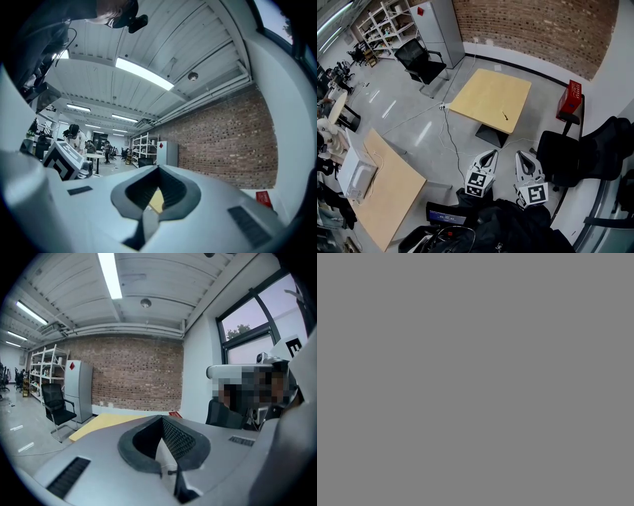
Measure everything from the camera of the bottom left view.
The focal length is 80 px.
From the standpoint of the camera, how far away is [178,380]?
6.926ft

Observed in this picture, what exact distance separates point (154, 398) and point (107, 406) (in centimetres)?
134.1

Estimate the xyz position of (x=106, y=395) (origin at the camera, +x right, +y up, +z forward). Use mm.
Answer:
(-1422, -445, 1841)

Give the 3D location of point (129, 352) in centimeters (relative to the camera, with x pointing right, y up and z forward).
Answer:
(-79.7, 72.4, 193.2)

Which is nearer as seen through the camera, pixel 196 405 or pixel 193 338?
pixel 196 405

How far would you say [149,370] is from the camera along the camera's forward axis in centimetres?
200.8

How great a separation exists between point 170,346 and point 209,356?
1.244m

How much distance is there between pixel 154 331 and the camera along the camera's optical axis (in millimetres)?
1735

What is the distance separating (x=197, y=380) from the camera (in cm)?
142.5

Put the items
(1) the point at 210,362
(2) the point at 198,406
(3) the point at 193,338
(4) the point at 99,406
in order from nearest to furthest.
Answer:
(1) the point at 210,362 → (2) the point at 198,406 → (3) the point at 193,338 → (4) the point at 99,406

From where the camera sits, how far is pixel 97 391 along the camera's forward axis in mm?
1803

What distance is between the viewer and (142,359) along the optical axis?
198.2cm

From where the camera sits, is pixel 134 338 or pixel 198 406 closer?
pixel 198 406

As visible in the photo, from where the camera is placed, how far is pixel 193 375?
1601mm

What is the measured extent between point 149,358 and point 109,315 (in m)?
1.666

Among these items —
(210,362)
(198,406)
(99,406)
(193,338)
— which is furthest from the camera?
(99,406)

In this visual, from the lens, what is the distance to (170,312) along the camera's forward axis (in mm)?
1468

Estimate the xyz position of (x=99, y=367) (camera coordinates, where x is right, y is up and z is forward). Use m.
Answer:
(-1.663, 0.317, 1.810)

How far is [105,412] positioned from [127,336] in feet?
7.323

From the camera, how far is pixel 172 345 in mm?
2097

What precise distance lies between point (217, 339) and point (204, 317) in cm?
55.5

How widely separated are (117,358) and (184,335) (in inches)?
81.36
